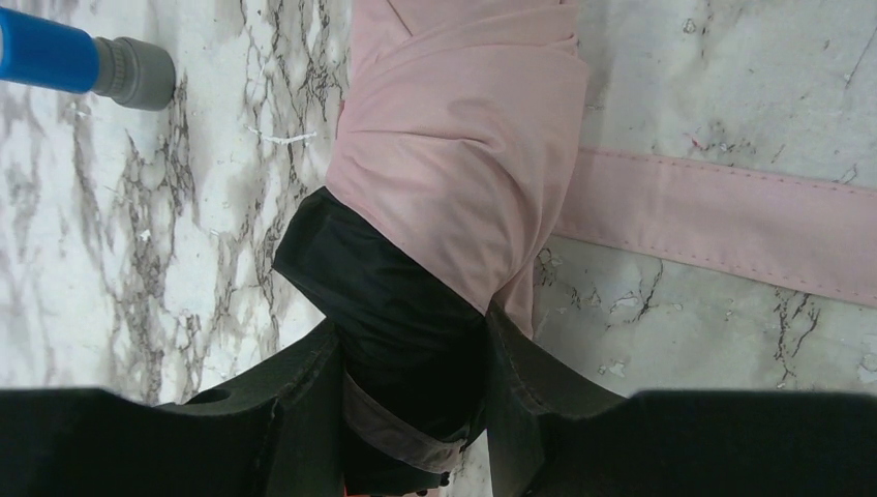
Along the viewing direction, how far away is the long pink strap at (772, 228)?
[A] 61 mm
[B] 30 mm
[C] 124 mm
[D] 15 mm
C

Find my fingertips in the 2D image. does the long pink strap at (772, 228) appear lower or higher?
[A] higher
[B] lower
A

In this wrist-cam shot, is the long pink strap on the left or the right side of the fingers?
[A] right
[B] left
A

